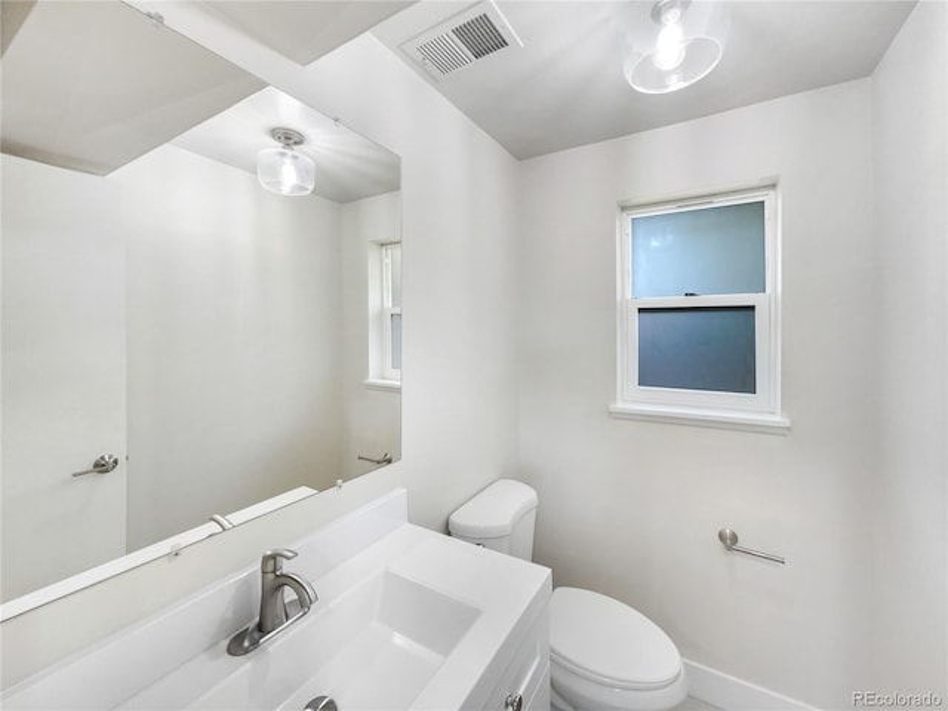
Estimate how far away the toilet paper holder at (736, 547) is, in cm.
150.4
